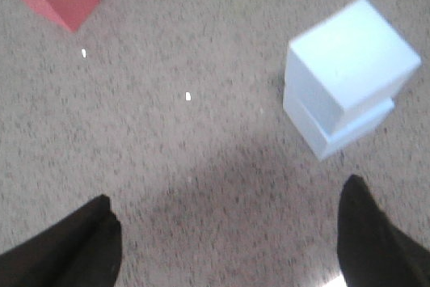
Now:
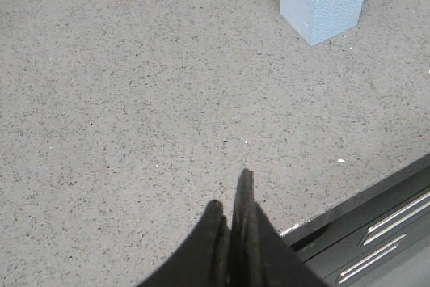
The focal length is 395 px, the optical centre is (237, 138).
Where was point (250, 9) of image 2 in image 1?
[246, 99]
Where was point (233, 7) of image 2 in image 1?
[227, 96]
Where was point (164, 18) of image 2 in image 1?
[145, 115]
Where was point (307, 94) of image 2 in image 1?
[315, 234]
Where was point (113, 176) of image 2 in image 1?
out of view
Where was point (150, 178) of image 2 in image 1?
out of view
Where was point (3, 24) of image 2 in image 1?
out of view
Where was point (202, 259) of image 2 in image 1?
on the gripper
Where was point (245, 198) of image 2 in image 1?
on the gripper
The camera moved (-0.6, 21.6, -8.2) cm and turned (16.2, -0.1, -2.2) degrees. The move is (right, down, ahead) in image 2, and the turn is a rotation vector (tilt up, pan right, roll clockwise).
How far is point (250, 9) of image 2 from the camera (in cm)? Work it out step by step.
Match in image 1: (246, 99)
Lens distortion: small
Corrected for the turn = (246, 99) rotated by (-16.2, 0.1, 2.2) degrees = (246, 212)
Parallax in y = 212 − 9 = 203 px
Pixels from centre = 212 − 138 = 74 px
Depth = (focal length × move down − pixels from centre × move ahead) ÷ parallax = (395 × 21.6 − 74 × (-8.2)) ÷ 203 = (8532 − (-606.8)) ÷ 203 = 9138.8 ÷ 203 = 45.0 cm
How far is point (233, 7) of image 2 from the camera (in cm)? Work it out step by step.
Match in image 1: (227, 96)
Lens distortion: small
Corrected for the turn = (227, 96) rotated by (-16.2, 0.1, 2.2) degrees = (227, 208)
Parallax in y = 208 − 7 = 201 px
Pixels from centre = 208 − 138 = 70 px
Depth = (focal length × move down − pixels from centre × move ahead) ÷ parallax = (395 × 21.6 − 70 × (-8.2)) ÷ 201 = (8532 − (-574)) ÷ 201 = 9106 ÷ 201 = 45.3 cm
